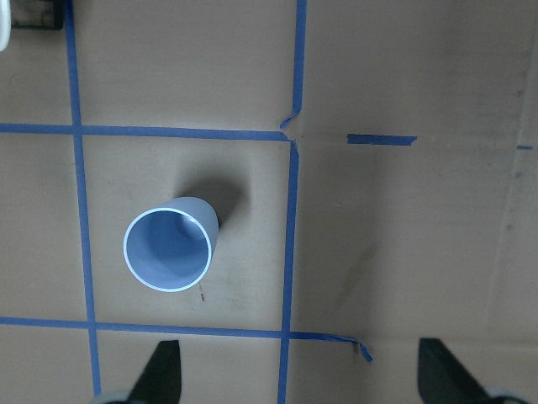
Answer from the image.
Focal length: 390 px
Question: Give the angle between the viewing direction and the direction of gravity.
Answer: Approximately 14°.

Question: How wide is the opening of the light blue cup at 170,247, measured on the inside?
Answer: Approximately 7.4 centimetres.

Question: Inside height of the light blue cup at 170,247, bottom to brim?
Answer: Approximately 9.9 centimetres.

